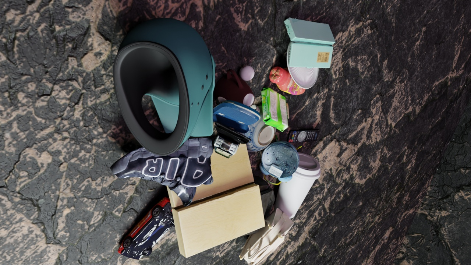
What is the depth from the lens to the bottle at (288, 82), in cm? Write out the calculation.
Opposite edges: (272, 68), (300, 94)
Actual size across the line of sight ≈ 11.4 cm
Size in pixels = √((300 - 272)² + (94 - 68)²) = 38 px
Focal length ≈ 340 px
Distance = focal length × actual size / size in pixels = 340 × 11.4 / 38 = 102.0 cm
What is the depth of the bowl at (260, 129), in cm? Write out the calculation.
Opposite edges: (260, 107), (248, 151)
Actual size across the line of sight ≈ 13.5 cm
Size in pixels = √((260 - 248)² + (151 - 107)²) = 46 px
Distance = focal length × actual size / size in pixels = 340 × 13.5 / 46 = 99.8 cm
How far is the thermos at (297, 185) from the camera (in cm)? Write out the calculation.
Opposite edges: (312, 157), (281, 211)
Actual size across the line of sight ≈ 21.9 cm
Size in pixels = √((312 - 281)² + (211 - 157)²) = 62 px
Distance = focal length × actual size / size in pixels = 340 × 21.9 / 62 = 120.1 cm
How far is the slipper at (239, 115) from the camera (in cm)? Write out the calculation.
Opposite edges: (213, 107), (253, 125)
Actual size across the line of sight ≈ 10.2 cm
Size in pixels = √((253 - 213)² + (125 - 107)²) = 44 px
Distance = focal length × actual size / size in pixels = 340 × 10.2 / 44 = 78.8 cm
